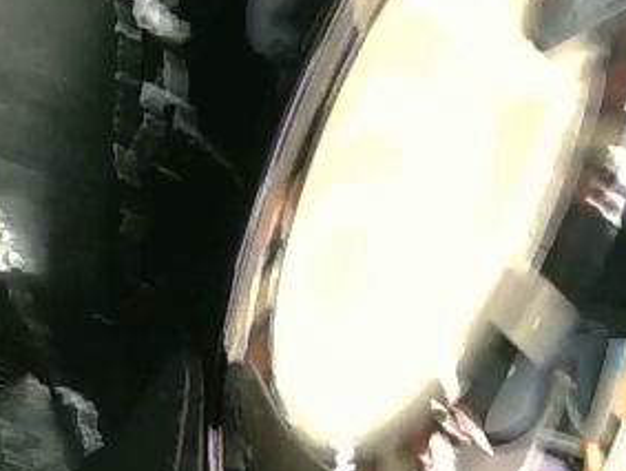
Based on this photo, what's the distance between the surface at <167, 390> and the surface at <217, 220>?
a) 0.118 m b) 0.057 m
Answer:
b
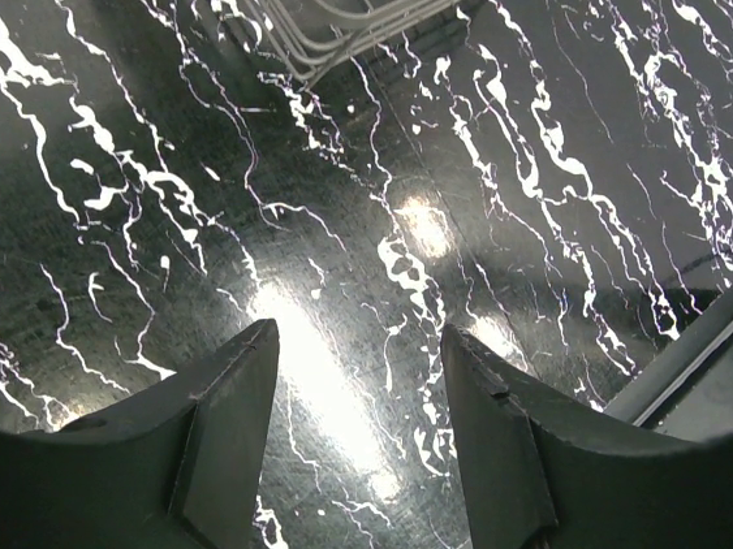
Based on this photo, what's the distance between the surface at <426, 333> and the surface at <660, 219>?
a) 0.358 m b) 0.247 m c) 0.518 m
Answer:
b
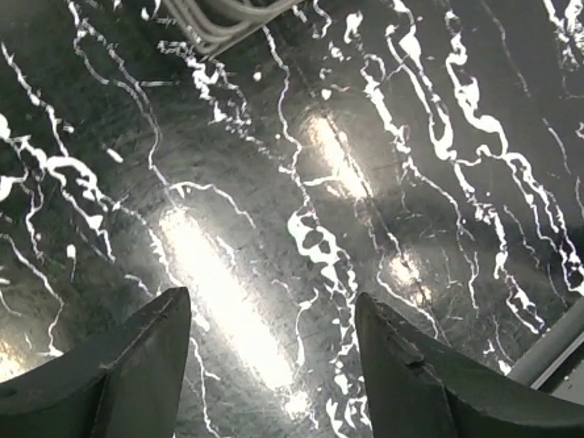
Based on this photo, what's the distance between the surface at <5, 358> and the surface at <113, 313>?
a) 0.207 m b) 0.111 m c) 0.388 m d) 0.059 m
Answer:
d
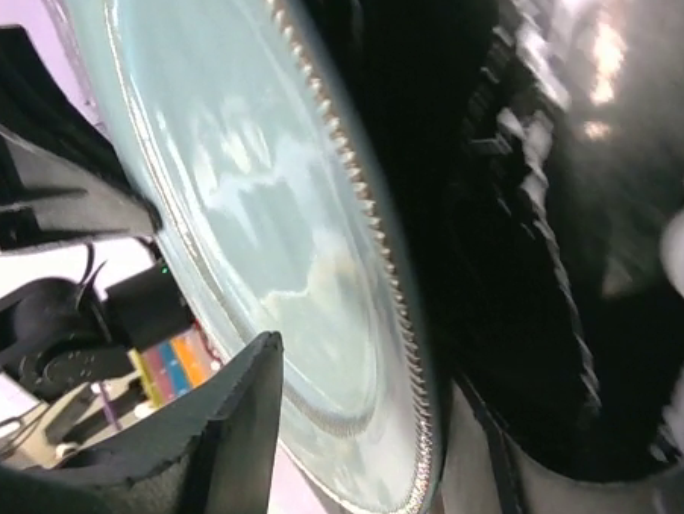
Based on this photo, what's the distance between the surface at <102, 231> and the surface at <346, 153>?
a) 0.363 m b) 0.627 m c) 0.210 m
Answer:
c
